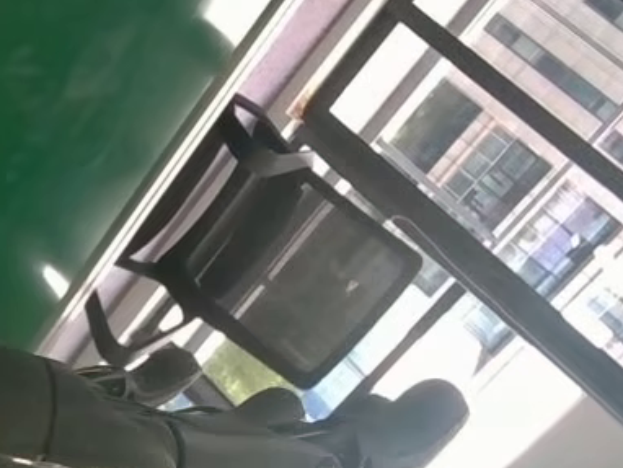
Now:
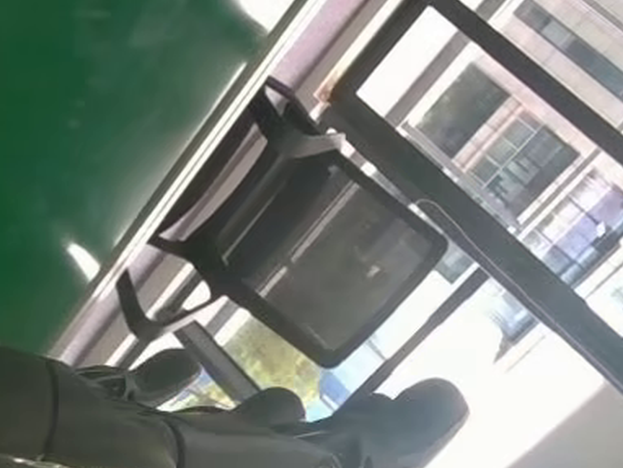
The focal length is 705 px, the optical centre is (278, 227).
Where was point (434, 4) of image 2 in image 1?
[405, 20]
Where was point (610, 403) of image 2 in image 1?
[589, 413]
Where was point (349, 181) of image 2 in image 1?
[323, 200]
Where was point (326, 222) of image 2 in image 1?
[301, 240]
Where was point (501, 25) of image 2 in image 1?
[472, 40]
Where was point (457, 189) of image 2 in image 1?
[432, 205]
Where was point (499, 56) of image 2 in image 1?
[470, 71]
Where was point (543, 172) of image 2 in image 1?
[518, 184]
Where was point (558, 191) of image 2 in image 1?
[532, 204]
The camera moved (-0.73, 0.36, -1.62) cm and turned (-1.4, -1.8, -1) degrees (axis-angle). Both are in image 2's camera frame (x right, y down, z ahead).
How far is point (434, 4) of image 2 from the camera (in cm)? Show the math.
Match in image 1: (405, 20)
Lens distortion: small
With the camera's turn undone = (405, 20) rotated by (1.4, 1.8, 1) degrees = (433, 2)
Disparity in y = 2 − 4 = -2 px, too small to triangulate
Depth by eye ≈ 297.1 cm
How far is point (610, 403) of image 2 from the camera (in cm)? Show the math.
Match in image 1: (589, 413)
Lens distortion: small
With the camera's turn undone = (589, 413) rotated by (1.4, 1.8, 1) degrees = (611, 403)
Disparity in x = 611 − 610 = 1 px, too small to triangulate
Depth by eye ≈ 277.6 cm
